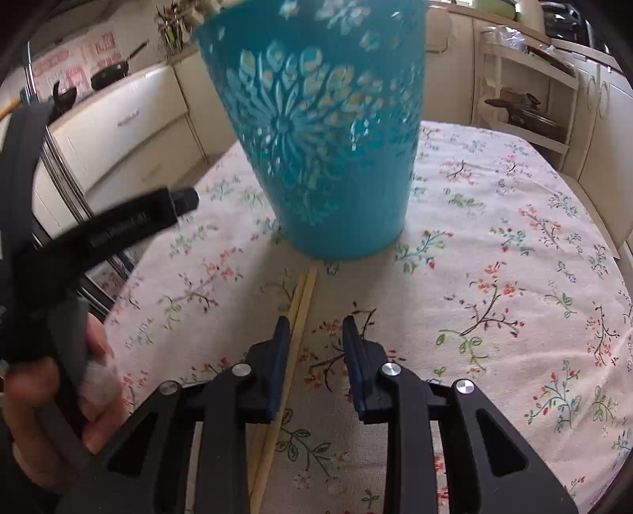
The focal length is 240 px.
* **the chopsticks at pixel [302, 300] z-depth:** 14.9 cm
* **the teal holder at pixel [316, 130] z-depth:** 9.0 cm
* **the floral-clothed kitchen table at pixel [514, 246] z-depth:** 14.3 cm
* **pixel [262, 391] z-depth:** 7.2 cm
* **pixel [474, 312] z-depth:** 12.1 cm
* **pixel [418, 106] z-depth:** 9.7 cm
